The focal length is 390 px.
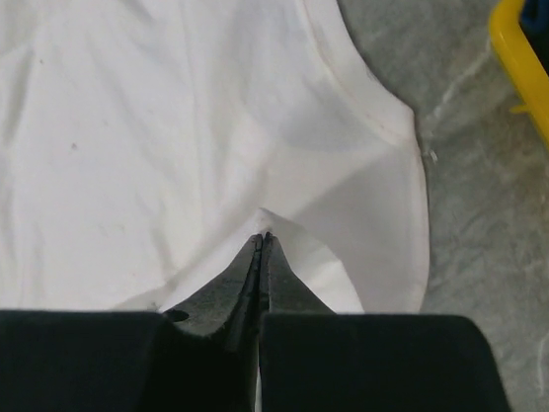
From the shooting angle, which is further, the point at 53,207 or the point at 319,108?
the point at 53,207

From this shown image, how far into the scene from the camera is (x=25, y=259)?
1.236 ft

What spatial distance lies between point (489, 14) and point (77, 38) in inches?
12.47

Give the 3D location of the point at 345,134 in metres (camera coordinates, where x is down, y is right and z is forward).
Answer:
(-0.053, 0.053, 0.290)

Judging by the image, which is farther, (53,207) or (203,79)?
(53,207)

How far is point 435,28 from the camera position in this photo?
10.34 inches

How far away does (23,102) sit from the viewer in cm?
34.4

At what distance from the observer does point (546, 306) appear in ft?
0.928

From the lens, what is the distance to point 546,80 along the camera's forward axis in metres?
0.202

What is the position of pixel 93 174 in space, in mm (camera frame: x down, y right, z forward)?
(-28, -160, 342)

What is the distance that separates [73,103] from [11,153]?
0.276ft

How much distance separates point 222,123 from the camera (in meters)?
0.308

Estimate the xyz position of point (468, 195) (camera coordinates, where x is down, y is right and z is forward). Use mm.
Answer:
(-8, 141, 280)

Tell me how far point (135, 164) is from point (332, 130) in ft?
0.552

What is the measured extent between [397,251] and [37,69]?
34.1cm

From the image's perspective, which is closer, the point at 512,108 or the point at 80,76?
the point at 512,108

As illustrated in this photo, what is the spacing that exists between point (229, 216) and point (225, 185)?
0.087 feet

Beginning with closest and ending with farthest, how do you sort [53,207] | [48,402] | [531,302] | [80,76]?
[48,402] → [531,302] → [80,76] → [53,207]

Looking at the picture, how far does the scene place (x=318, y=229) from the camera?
30.8 cm

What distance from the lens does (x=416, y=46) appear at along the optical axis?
268 millimetres

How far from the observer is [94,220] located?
1.152 feet

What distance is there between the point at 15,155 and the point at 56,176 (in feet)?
0.153

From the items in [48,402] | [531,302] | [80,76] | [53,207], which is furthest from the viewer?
[53,207]
